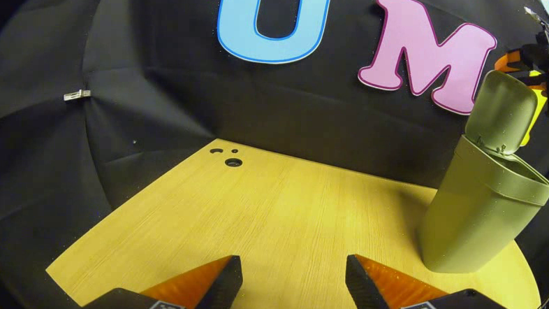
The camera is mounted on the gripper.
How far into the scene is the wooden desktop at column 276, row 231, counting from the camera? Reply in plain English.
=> The wooden desktop at column 276, row 231 appears at a camera distance of 44.3 cm.
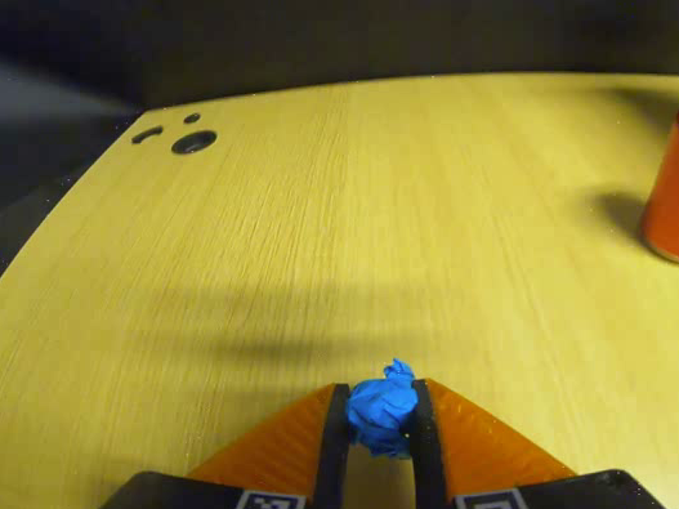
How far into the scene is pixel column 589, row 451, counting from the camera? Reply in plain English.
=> Pixel column 589, row 451 appears at a camera distance of 15.2 cm.
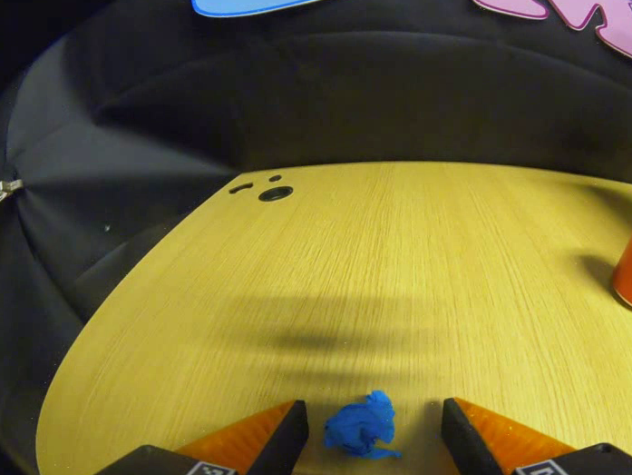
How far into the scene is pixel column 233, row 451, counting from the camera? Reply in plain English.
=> Pixel column 233, row 451 appears at a camera distance of 8.2 cm.
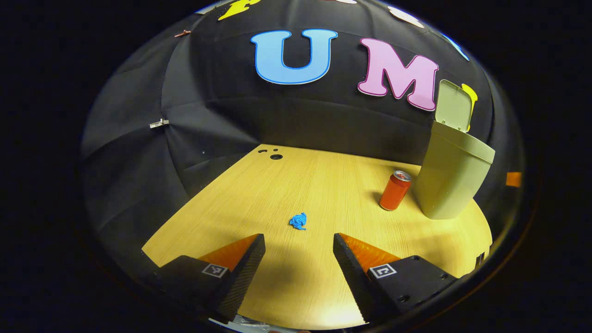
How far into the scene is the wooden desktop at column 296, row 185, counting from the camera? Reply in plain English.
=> The wooden desktop at column 296, row 185 appears at a camera distance of 45.9 cm.
